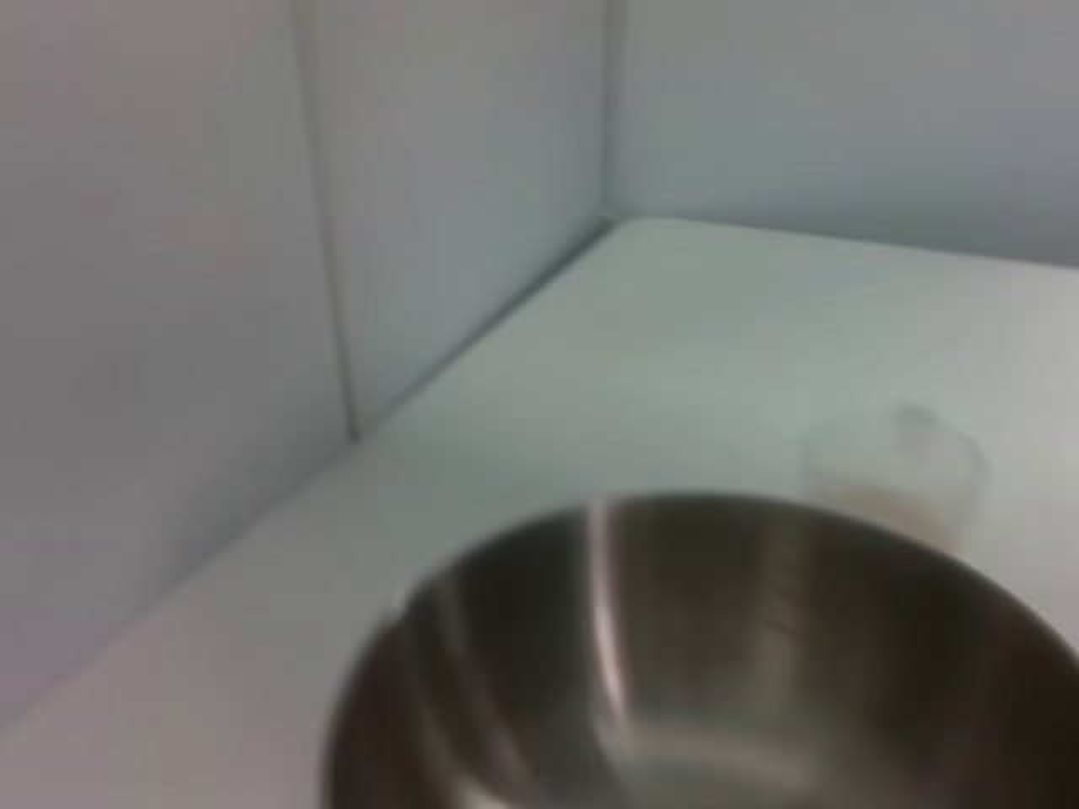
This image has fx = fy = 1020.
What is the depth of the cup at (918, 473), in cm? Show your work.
Actual size ≈ 8.5 cm
Edges: (817, 435), (976, 495)
Apparent size = √((976 - 817)² + (495 - 435)²) = 170 px
Depth = focal length · actual size / apparent size = 1020 · 8.5 / 170 = 51.0 cm
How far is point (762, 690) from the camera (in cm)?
38.0
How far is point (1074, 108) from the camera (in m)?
0.727
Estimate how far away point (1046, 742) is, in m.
0.301
